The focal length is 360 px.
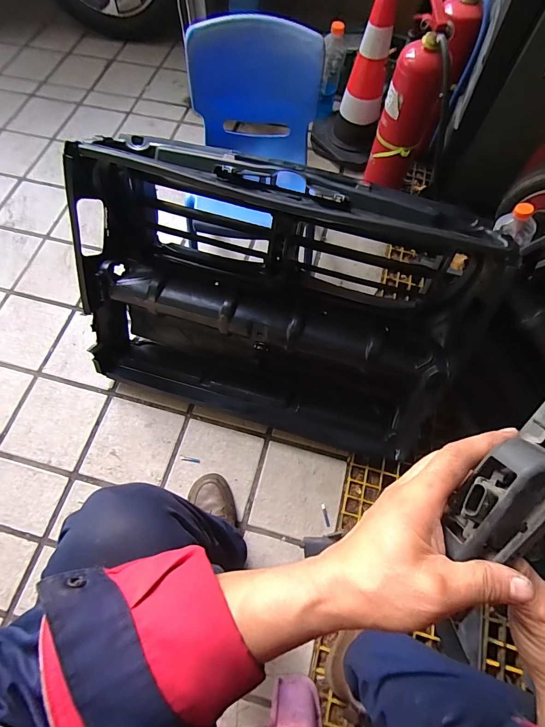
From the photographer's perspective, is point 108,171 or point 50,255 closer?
point 108,171

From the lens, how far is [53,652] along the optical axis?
22.6 cm

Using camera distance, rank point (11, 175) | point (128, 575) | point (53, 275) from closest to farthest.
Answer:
point (128, 575) → point (53, 275) → point (11, 175)

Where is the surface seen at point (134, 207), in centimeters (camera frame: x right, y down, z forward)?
(-32.9, -37.1, 85.4)

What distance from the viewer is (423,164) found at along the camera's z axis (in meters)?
1.315

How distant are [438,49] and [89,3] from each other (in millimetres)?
1528

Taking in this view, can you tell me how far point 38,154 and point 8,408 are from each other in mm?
903

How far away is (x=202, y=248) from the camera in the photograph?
105.1 centimetres

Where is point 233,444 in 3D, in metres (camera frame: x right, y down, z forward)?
(-0.099, 0.205, 0.903)

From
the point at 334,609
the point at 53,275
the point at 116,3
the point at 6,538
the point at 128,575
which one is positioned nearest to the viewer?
the point at 334,609

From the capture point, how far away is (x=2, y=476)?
0.890 metres

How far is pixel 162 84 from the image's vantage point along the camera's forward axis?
148.6 cm

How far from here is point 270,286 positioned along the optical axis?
29.98 inches

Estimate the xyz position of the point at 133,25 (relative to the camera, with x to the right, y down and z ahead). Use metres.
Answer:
(-0.592, -1.434, 1.522)

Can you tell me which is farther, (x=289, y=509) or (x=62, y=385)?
(x=62, y=385)

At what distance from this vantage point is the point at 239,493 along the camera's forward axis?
33.60 inches

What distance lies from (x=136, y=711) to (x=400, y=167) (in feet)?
4.105

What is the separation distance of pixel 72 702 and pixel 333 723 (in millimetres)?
738

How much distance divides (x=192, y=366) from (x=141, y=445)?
233 millimetres

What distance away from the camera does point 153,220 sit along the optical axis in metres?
0.801

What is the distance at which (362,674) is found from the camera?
22.63 inches

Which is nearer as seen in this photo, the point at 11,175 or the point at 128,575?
the point at 128,575

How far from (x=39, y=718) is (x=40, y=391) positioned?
886mm
